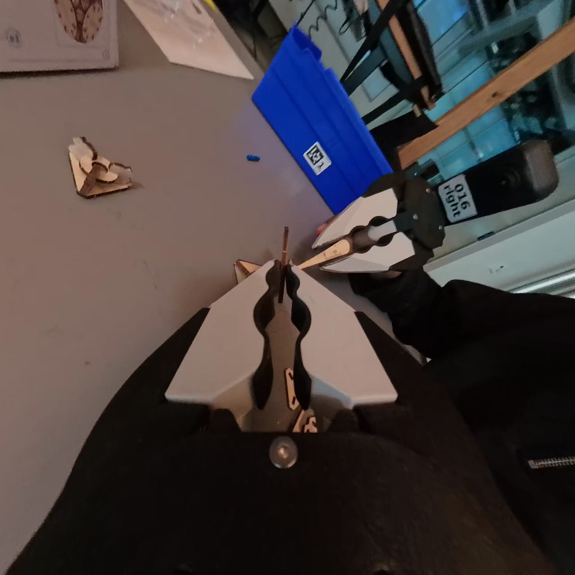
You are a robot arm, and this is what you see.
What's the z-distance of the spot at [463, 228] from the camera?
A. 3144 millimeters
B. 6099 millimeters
A.
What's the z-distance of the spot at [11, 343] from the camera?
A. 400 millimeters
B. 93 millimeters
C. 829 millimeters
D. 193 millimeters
B.
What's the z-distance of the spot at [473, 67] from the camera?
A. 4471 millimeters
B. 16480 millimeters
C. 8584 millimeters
A.
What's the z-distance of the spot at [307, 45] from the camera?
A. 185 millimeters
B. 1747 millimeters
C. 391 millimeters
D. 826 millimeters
C.
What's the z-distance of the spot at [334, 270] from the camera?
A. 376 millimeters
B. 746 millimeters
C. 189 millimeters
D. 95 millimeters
C.
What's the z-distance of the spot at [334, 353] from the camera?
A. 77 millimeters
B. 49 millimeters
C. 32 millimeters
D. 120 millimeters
A.
